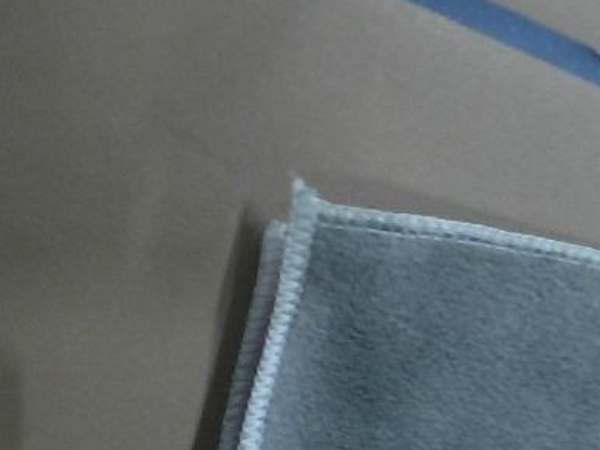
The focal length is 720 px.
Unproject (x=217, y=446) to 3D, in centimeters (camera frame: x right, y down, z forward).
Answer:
(-2.2, 5.8, 19.3)

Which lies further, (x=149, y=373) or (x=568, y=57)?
(x=568, y=57)

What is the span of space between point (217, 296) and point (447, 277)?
64mm

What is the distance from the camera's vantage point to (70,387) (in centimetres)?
18.1

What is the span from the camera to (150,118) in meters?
0.183

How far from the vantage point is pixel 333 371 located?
7.82 inches

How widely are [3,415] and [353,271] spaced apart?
9.6 cm

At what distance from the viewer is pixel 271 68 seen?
0.627ft

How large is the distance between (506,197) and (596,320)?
0.045m

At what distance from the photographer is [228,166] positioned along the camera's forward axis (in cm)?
18.9

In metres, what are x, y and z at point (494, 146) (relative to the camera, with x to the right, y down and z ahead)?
(0.056, -0.023, 0.211)

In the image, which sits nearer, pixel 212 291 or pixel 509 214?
pixel 212 291

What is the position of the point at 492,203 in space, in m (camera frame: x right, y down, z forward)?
(0.055, -0.006, 0.211)

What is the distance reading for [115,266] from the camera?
182mm

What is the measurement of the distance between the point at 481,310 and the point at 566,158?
0.172 feet

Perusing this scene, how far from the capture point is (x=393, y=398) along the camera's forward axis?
0.202 m

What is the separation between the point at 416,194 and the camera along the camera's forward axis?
20.4 centimetres

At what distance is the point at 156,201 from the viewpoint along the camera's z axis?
0.184m

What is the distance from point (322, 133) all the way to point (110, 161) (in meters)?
0.057

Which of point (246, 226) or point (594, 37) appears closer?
point (246, 226)

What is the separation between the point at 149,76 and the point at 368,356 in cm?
9.5
